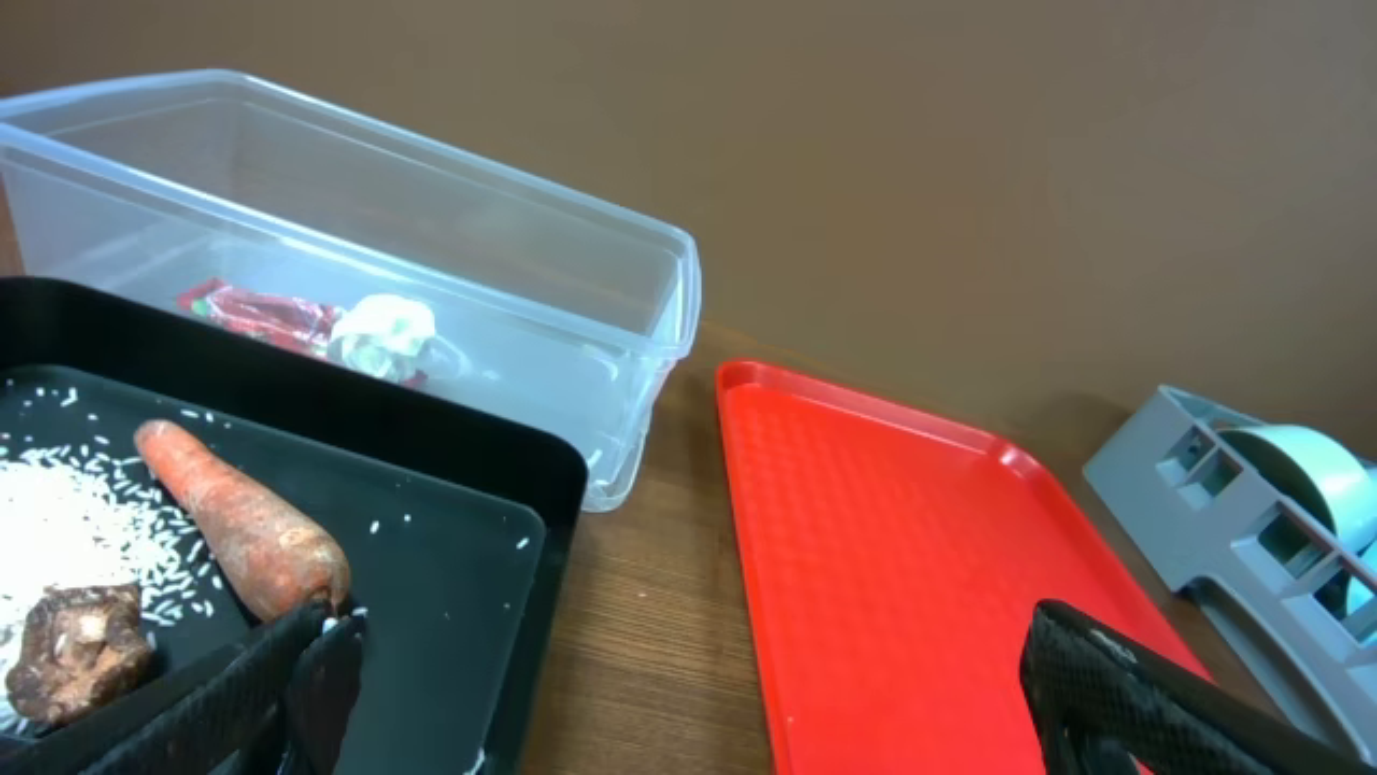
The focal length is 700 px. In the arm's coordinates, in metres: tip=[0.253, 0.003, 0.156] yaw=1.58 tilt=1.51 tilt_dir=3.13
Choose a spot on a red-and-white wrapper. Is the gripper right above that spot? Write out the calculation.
Red-and-white wrapper: pixel (323, 323)
Where the gripper would land: below the image
Offset right in the image ≈ -0.141 m
Offset up in the image ≈ 0.235 m
Image right, in the arm's axes = (cos(yaw), sin(yaw)) = (cos(1.58), sin(1.58)) = (-0.009, 1.000)
Image up, in the arm's axes = (-sin(yaw), cos(yaw)) = (-1.000, -0.009)
Move = offset right × image right + offset up × image up = -0.141 × (-0.009, 1.000) + 0.235 × (-1.000, -0.009) = (-0.234, -0.143) m
Goal = tip + move = (0.253, 0.003) + (-0.234, -0.143) = (0.019, -0.140) m
Distance to move = √((-0.234)² + (-0.143)²) = 0.274 m
Lined up (within 0.02 m)? 0.274 ≥ 0.02, so no
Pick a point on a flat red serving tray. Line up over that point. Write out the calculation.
Flat red serving tray: pixel (904, 562)
Where the gripper would land: below the image
Offset right in the image ≈ 0.203 m
Offset up in the image ≈ 0.250 m
Image right, in the arm's axes = (cos(yaw), sin(yaw)) = (cos(1.58), sin(1.58)) = (-0.009, 1.000)
Image up, in the arm's axes = (-sin(yaw), cos(yaw)) = (-1.000, -0.009)
Move = offset right × image right + offset up × image up = 0.203 × (-0.009, 1.000) + 0.250 × (-1.000, -0.009) = (-0.252, 0.201) m
Goal = tip + move = (0.253, 0.003) + (-0.252, 0.201) = (0.001, 0.204) m
Distance to move = √((-0.252)² + 0.201²) = 0.322 m
Lined up to begin with (within 0.02 m)? 0.322 ≥ 0.02, so no
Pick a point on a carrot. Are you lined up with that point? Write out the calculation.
Carrot: pixel (237, 528)
Where the gripper would land: below the image
Offset right in the image ≈ -0.119 m
Offset up in the image ≈ 0.123 m
Image right, in the arm's axes = (cos(yaw), sin(yaw)) = (cos(1.58), sin(1.58)) = (-0.009, 1.000)
Image up, in the arm's axes = (-sin(yaw), cos(yaw)) = (-1.000, -0.009)
Move = offset right × image right + offset up × image up = -0.119 × (-0.009, 1.000) + 0.123 × (-1.000, -0.009) = (-0.122, -0.120) m
Goal = tip + move = (0.253, 0.003) + (-0.122, -0.120) = (0.131, -0.117) m
Distance to move = √((-0.122)² + (-0.120)²) = 0.171 m
Lined up (within 0.02 m)? 0.171 ≥ 0.02, so no
